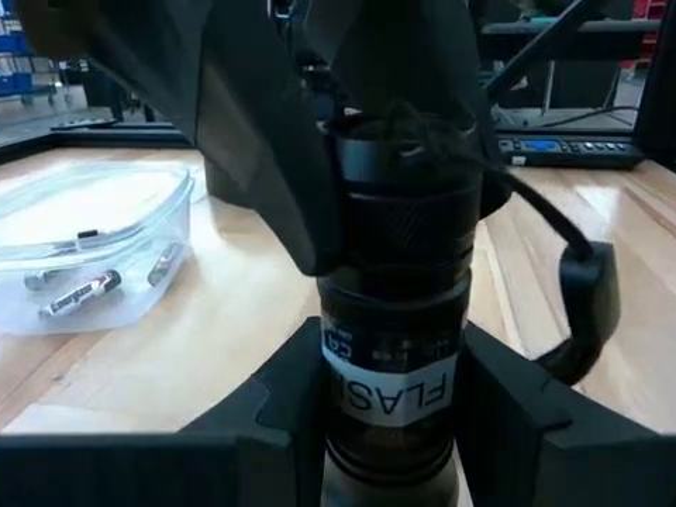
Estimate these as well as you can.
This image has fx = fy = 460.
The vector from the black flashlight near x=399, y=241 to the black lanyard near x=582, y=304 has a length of 29mm.
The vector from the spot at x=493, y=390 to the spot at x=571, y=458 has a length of 21mm.
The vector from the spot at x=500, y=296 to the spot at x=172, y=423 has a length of 160mm.
